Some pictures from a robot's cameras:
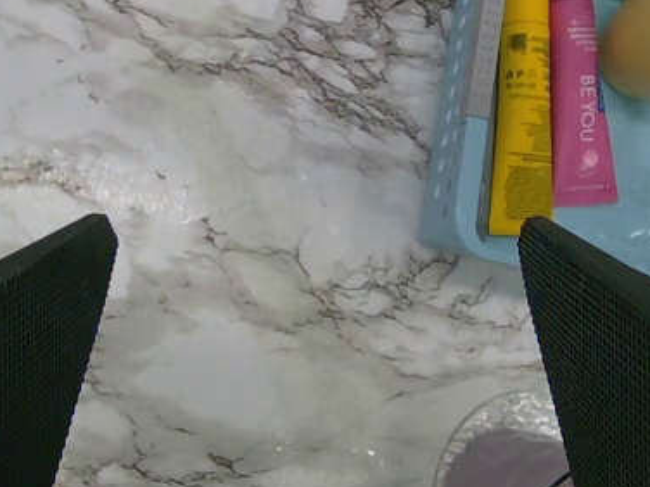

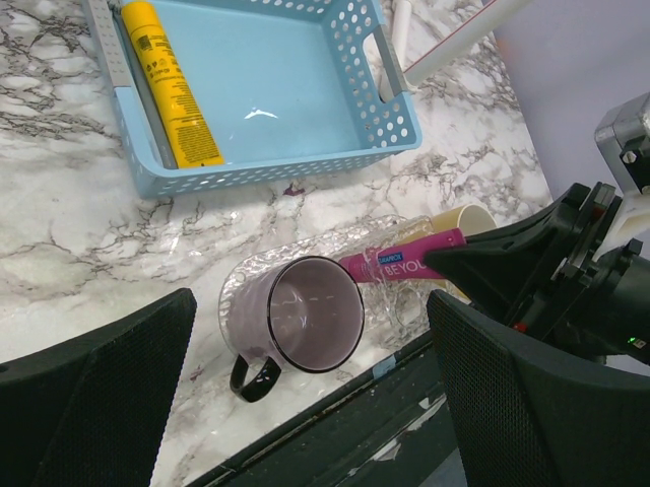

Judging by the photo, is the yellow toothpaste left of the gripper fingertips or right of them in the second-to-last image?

Right.

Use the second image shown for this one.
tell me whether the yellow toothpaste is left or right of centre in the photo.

Left.

